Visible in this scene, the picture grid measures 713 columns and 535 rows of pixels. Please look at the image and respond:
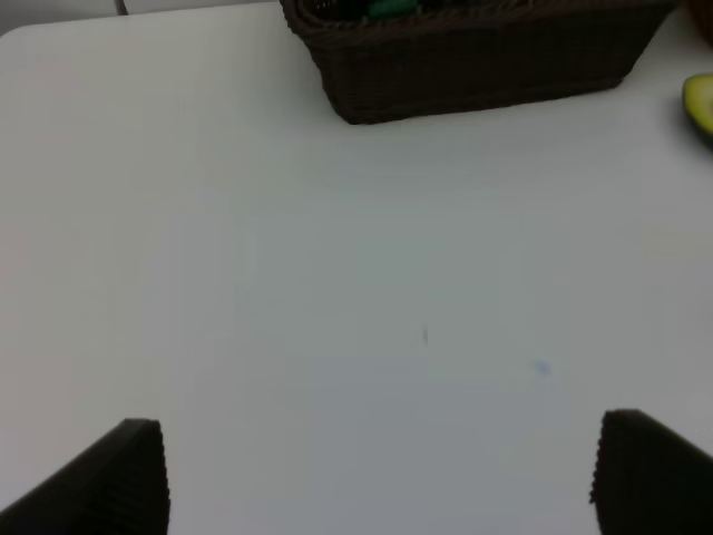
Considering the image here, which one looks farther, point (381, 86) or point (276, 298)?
point (381, 86)

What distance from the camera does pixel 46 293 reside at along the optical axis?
444 mm

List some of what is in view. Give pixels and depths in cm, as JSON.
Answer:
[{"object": "dark basket", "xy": [468, 67], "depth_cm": 49.5}]

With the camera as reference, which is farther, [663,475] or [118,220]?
[118,220]

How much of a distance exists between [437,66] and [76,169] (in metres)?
0.277

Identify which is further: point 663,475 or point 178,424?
point 178,424

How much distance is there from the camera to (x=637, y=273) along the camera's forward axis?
0.447 metres

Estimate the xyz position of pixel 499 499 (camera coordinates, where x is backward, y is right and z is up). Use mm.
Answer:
(-362, 73, -121)

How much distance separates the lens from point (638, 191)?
0.489m

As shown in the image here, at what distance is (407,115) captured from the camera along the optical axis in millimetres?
532

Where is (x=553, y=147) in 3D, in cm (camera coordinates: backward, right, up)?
(-51.5, 14.4, 9.4)

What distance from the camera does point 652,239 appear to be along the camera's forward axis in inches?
18.26

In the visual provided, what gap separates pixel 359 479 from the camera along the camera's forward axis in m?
0.370

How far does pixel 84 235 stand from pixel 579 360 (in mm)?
339

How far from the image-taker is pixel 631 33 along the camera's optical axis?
492 mm

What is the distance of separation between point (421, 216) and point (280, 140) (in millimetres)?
130

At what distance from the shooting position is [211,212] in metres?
0.483

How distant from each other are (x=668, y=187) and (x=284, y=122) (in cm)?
29.1
